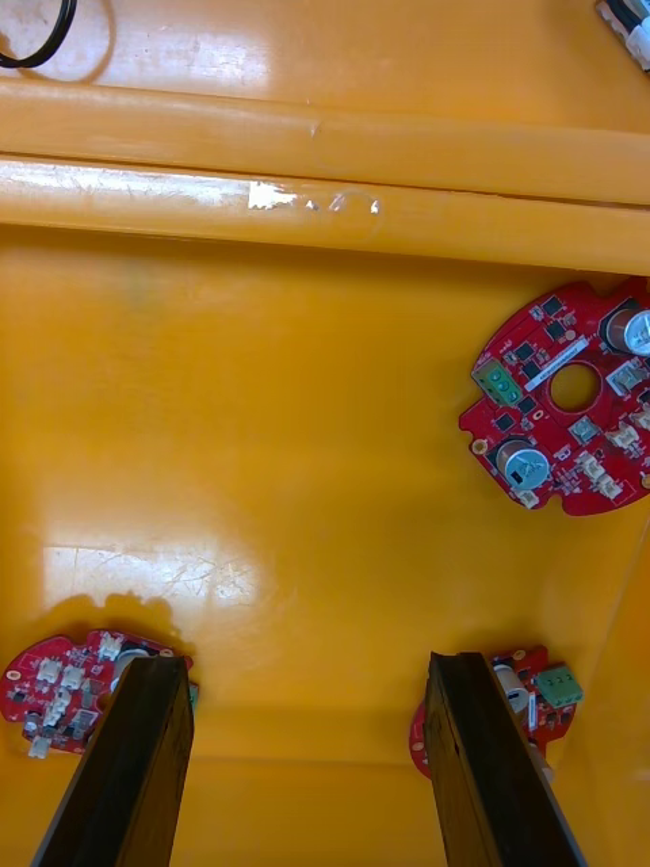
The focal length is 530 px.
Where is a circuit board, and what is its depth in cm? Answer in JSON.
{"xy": [517, 428], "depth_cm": 20.9}
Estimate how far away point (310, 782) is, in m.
0.282
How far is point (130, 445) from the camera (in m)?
0.218
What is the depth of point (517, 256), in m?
0.132
